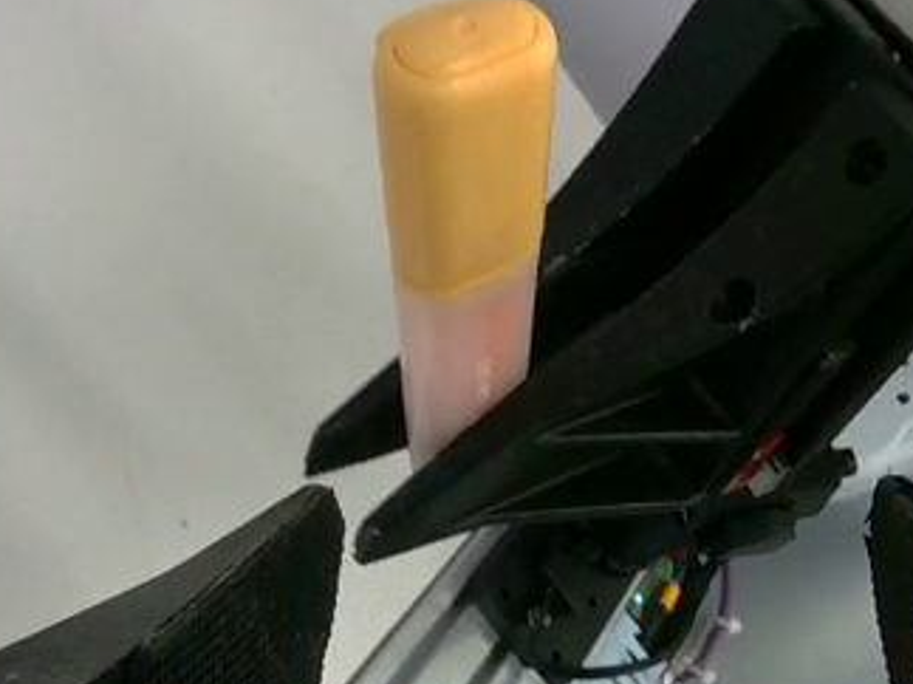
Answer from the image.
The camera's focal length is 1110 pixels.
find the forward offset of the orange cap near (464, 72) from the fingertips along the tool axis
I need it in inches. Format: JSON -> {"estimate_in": 1.2}
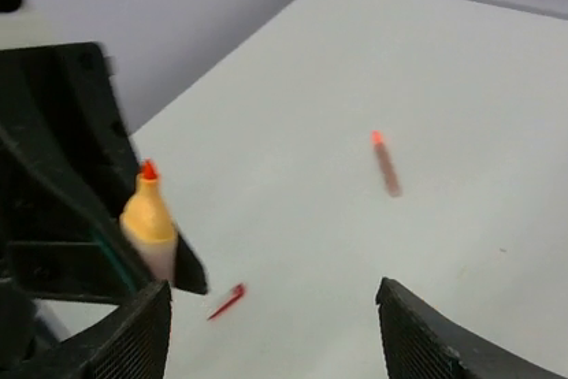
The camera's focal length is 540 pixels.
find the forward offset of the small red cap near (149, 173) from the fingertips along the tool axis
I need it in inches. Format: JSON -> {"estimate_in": 1.9}
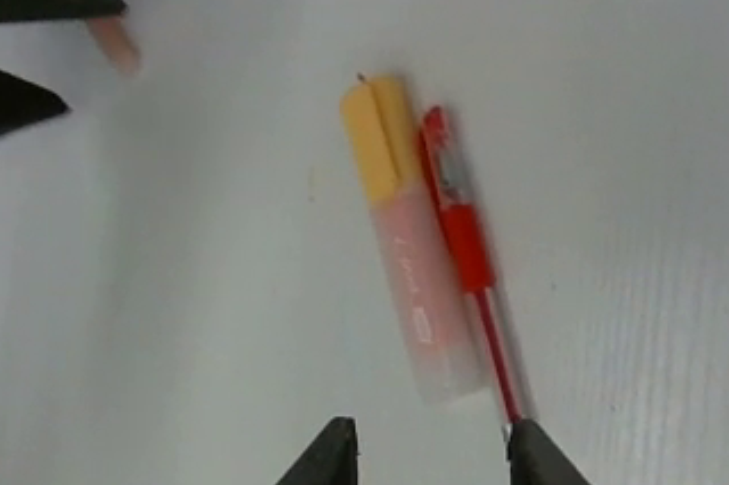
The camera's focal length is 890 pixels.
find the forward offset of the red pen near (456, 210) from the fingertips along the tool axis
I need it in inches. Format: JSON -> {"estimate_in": 5.5}
